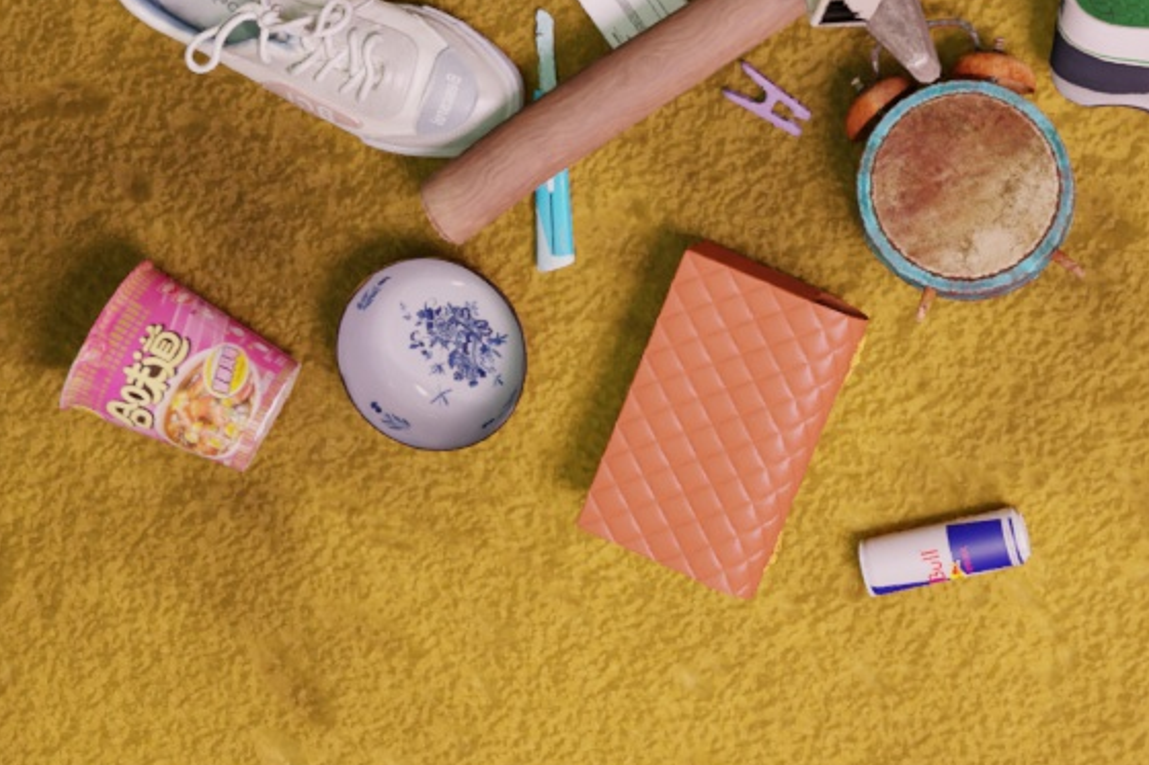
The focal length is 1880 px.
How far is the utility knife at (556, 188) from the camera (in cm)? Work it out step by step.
Edges: (547, 9), (553, 271)
True size parallel to the image plane: about 15.2 cm
Size in pixels = sqrt((553 - 547)^2 + (271 - 9)^2) = 262 px
Depth = focal length * true size / size in pixels = 1880 * 15.2 / 262 = 109.1 cm
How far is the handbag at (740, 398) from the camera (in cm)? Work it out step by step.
Edges: (782, 272), (661, 565)
True size parallel to the image plane: about 17.9 cm
Size in pixels = sqrt((782 - 661)^2 + (565 - 272)^2) = 317 px
Depth = focal length * true size / size in pixels = 1880 * 17.9 / 317 = 106.2 cm
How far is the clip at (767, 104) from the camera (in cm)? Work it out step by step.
Edges: (727, 89), (804, 134)
True size parallel to the image plane: about 5.0 cm
Size in pixels = sqrt((804 - 727)^2 + (134 - 89)^2) = 89 px
Depth = focal length * true size / size in pixels = 1880 * 5.0 / 89 = 105.6 cm
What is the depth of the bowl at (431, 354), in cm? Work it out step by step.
Edges: (431, 258), (431, 451)
True size parallel to the image plane: about 11.2 cm
Size in pixels = 451 - 258 = 193 px
Depth = focal length * true size / size in pixels = 1880 * 11.2 / 193 = 109.1 cm
